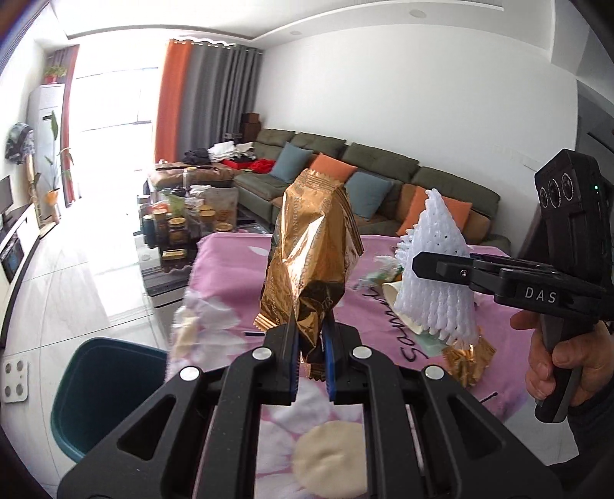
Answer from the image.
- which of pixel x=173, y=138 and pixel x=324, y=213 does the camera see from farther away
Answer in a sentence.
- I think pixel x=173, y=138.
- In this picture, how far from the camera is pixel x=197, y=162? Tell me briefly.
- Approximately 2.44 m.
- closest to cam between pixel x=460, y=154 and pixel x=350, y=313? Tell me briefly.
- Pixel x=350, y=313, by the look of it.
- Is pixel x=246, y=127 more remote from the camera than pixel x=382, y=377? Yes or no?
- Yes.
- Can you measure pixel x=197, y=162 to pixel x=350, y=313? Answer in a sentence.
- It's about 2.76 m.
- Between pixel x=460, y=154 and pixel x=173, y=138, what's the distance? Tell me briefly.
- approx 3.50 m
